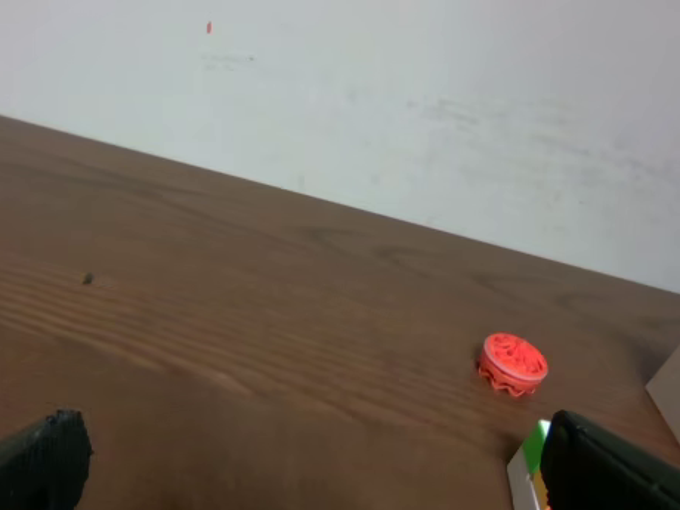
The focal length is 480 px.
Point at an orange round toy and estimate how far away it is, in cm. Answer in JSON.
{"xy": [513, 364], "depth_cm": 37.6}
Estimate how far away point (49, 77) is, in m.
0.58
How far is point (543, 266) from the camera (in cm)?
59.5
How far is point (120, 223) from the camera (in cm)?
46.6
